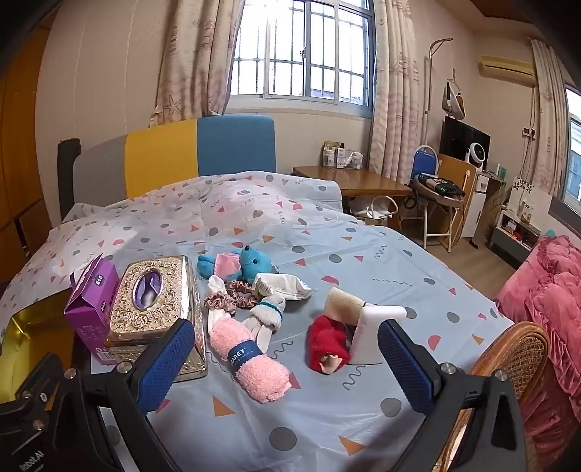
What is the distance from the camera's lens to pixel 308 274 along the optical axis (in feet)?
1.52

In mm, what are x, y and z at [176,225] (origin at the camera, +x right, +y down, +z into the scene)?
(-362, -93, 679)

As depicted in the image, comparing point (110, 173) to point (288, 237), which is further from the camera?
point (110, 173)

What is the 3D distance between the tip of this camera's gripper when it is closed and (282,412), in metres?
0.18

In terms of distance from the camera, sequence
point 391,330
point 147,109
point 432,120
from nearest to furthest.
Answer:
point 391,330 → point 147,109 → point 432,120

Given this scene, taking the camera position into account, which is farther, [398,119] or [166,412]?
[398,119]

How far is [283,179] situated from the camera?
0.87 meters

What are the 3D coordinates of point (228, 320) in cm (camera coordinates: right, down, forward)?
(-7.8, 9.2, 29.1)

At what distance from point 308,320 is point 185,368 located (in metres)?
0.21

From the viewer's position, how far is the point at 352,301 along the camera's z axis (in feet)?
0.99

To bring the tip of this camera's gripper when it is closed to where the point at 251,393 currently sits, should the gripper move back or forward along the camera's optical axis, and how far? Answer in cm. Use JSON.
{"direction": "forward", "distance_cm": 9.5}

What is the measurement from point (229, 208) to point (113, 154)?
0.78 meters

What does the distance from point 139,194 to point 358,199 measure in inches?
43.41

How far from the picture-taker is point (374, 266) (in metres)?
0.49

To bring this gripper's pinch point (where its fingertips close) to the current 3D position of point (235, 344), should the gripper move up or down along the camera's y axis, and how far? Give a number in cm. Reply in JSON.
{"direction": "down", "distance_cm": 7.9}

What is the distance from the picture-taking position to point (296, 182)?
2.833 ft

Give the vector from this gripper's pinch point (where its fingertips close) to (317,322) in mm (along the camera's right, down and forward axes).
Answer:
(48, 68, 194)

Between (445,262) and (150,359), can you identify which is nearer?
(150,359)

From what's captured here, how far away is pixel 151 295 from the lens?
24.5 cm

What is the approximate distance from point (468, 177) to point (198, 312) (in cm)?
214.6

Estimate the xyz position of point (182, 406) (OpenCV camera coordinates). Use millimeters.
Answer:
(-130, 194, 212)

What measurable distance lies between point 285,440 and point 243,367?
10.5 centimetres

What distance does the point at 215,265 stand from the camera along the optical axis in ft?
1.40

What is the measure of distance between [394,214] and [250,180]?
80.8 cm

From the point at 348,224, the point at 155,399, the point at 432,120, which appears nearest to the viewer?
the point at 155,399

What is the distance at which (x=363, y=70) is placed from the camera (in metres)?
1.27

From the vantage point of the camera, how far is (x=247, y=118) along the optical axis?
0.94m
